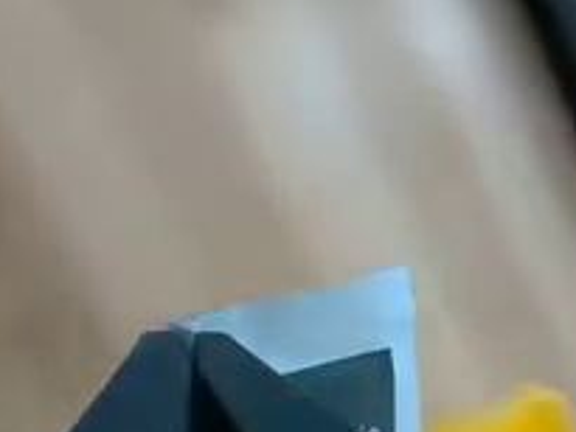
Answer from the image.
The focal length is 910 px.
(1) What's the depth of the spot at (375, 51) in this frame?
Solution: 0.334m
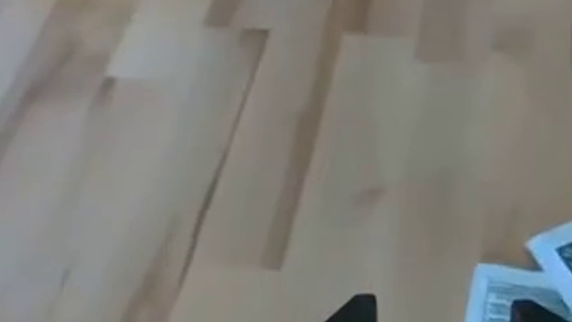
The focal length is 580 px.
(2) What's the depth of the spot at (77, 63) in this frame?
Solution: 0.371m
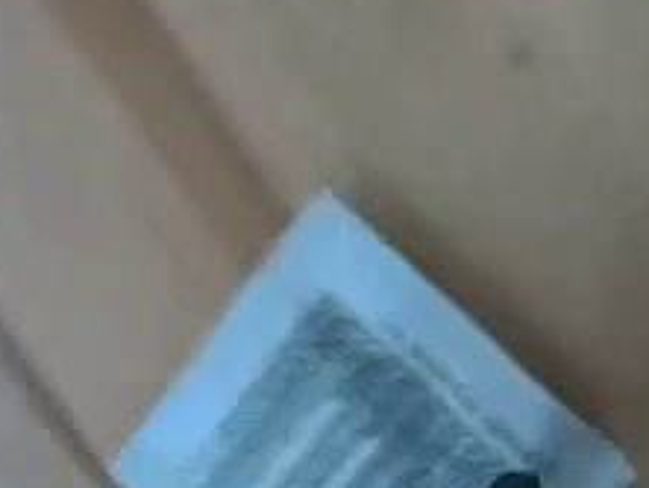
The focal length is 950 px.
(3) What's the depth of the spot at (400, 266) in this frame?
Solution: 0.114m
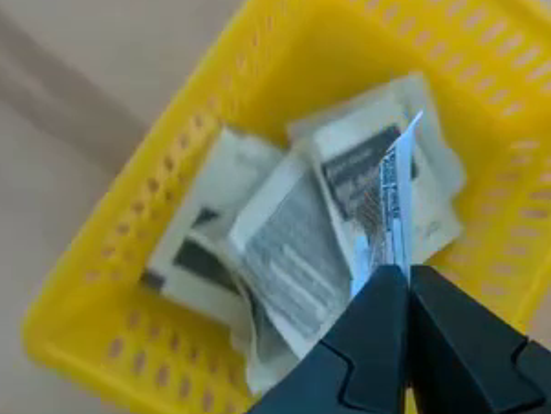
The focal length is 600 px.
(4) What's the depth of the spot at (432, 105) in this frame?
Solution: 0.207m
